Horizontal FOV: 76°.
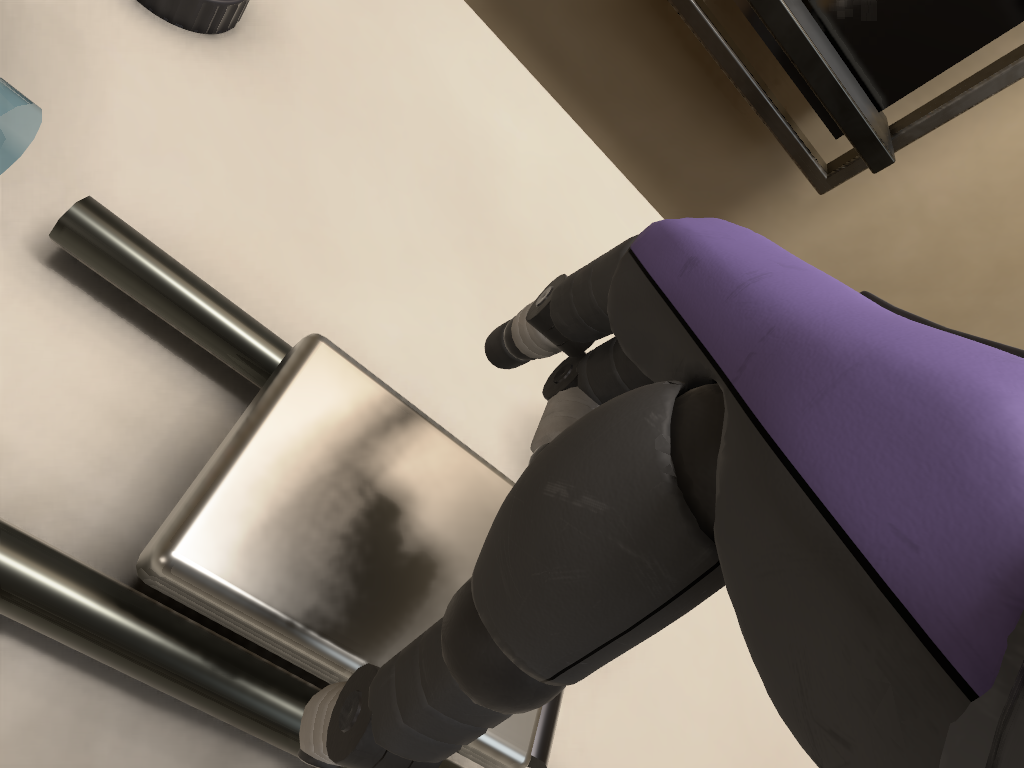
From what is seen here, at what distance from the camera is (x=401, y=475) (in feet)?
0.635

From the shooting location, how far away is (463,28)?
415mm

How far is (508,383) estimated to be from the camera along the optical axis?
0.321 m

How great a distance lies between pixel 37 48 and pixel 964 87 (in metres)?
1.349

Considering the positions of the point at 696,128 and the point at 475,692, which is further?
the point at 696,128

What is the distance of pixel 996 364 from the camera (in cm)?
6.4

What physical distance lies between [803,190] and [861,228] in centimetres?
17.4

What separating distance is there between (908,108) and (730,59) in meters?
0.470

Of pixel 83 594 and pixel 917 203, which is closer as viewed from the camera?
pixel 83 594

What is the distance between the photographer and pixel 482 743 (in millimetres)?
180

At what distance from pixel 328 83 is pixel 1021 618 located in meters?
0.337

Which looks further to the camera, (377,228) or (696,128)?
(696,128)

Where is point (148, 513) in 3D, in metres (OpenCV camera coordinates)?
(-0.109, 0.039, 0.197)

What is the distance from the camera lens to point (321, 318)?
0.866 ft

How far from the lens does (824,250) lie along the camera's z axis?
5.384ft

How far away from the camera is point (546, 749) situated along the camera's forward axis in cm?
19.2

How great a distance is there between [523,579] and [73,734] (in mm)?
150

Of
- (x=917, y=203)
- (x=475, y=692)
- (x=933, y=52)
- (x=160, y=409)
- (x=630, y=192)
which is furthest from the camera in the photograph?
(x=917, y=203)

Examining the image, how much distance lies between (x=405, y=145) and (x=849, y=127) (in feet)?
3.415

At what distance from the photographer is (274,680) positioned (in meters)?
0.182

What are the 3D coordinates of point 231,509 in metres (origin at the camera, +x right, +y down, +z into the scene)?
(-0.067, 0.030, 0.158)

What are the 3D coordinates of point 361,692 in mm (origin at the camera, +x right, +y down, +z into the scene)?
(-27, 56, 120)

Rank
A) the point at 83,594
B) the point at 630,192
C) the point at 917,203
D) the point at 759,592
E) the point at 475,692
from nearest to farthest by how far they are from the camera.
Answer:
1. the point at 759,592
2. the point at 475,692
3. the point at 83,594
4. the point at 630,192
5. the point at 917,203
